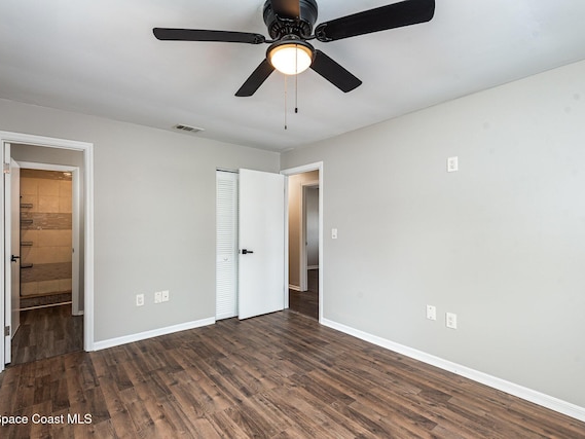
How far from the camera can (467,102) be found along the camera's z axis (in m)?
2.68

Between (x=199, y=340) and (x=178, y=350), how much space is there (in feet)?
0.96

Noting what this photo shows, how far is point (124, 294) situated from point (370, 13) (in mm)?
3363

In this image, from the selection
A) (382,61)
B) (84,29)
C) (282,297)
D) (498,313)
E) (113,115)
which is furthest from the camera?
(282,297)

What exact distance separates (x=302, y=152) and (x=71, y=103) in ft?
8.85

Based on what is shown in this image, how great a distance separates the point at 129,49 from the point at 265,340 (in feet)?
9.69

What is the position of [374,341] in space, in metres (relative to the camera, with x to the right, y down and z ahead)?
(0.89, 1.33, 3.36)

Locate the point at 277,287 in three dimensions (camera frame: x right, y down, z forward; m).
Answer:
(-0.24, 1.00, 4.51)

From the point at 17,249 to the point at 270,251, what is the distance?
3117 millimetres

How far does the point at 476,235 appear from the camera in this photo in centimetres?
262

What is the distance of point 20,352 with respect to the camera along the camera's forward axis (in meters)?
2.97

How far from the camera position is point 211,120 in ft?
10.6

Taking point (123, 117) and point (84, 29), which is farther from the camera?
point (123, 117)

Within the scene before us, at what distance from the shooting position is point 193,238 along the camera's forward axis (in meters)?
3.78

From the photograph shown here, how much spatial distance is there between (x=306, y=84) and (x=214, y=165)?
6.46 ft

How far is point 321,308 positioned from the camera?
4006 mm

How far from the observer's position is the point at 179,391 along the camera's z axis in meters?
2.38

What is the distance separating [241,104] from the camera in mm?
2786

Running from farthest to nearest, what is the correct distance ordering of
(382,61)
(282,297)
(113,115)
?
(282,297)
(113,115)
(382,61)

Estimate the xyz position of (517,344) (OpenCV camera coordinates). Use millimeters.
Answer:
(1714, 959, 2407)

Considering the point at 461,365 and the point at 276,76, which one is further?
the point at 461,365

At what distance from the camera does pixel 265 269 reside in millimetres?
4374

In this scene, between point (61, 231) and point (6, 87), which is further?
point (61, 231)
